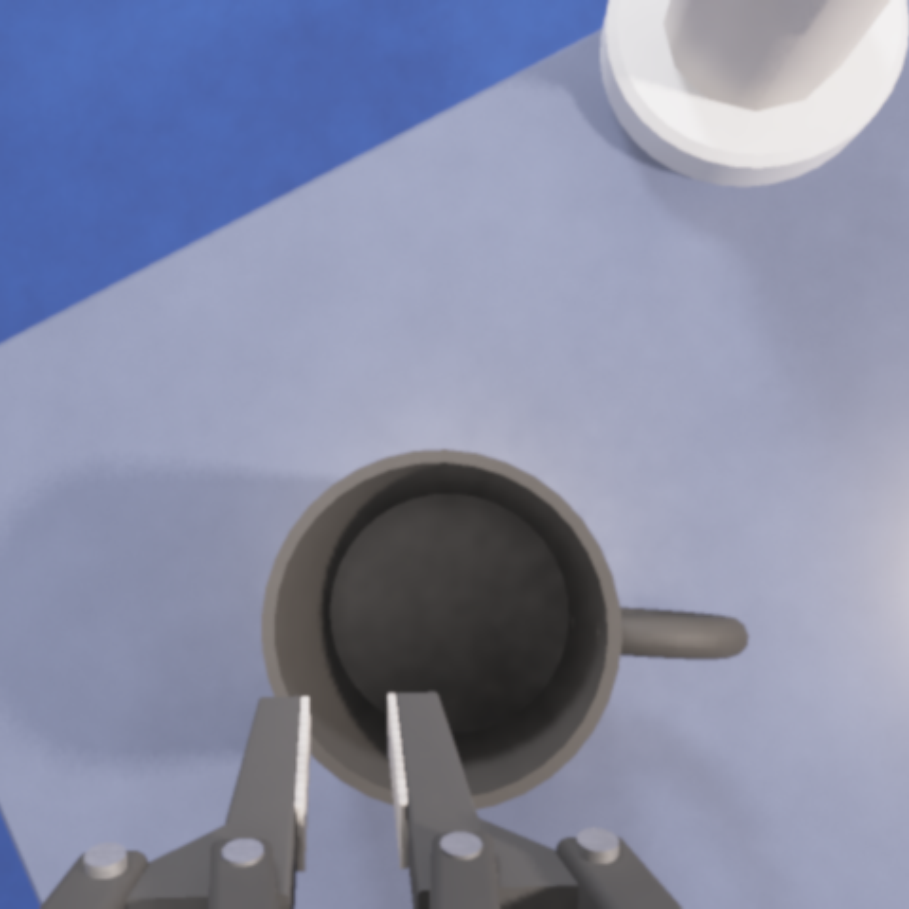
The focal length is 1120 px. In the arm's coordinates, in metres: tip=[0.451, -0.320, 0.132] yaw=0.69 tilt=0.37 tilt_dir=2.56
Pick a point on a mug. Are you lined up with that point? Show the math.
Mug: at (459, 620)
Spot straight below the gripper: (413, 645)
Error right in the image ≈ 0.014 m
Error up in the image ≈ 0.008 m
Image right, in the arm's axes = (cos(yaw), sin(yaw)) = (cos(0.69), sin(0.69)) = (0.771, 0.637)
Image up, in the arm's axes = (-sin(yaw), cos(yaw)) = (-0.637, 0.771)
Move = error right × image right + error up × image up = 0.014 × (0.771, 0.637) + 0.008 × (-0.637, 0.771) = (0.006, 0.015) m
New position = tip + move = (0.451, -0.320) + (0.006, 0.015) = (0.457, -0.305) m
Distance to move = √(0.006² + 0.015²) = 0.016 m
Lined up (within 0.02 m)? 0.016 < 0.02, so yes
